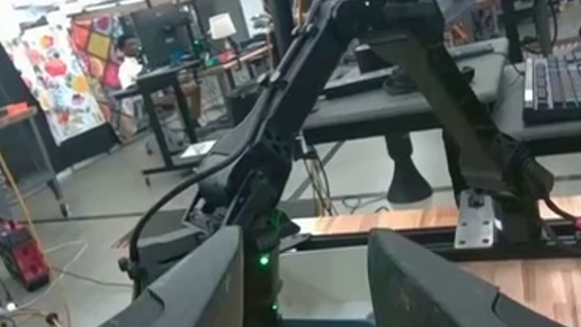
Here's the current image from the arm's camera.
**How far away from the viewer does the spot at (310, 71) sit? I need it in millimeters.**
468

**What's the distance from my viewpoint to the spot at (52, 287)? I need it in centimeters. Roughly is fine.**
305

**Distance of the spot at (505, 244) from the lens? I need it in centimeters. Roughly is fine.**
70

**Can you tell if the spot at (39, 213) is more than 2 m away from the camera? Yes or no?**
Yes.

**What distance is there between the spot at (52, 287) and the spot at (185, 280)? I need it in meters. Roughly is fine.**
3.40

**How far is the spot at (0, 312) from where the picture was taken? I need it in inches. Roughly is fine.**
110

